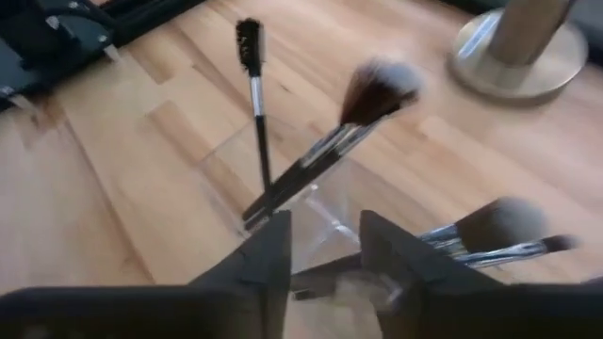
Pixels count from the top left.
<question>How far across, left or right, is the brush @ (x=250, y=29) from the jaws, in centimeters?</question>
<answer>Left: 3.5 cm</answer>
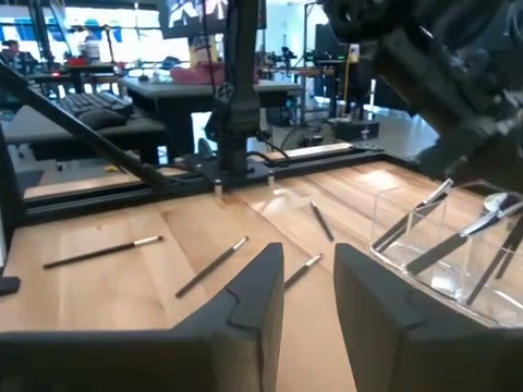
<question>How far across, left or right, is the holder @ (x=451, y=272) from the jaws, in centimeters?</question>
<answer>Right: 19.1 cm</answer>
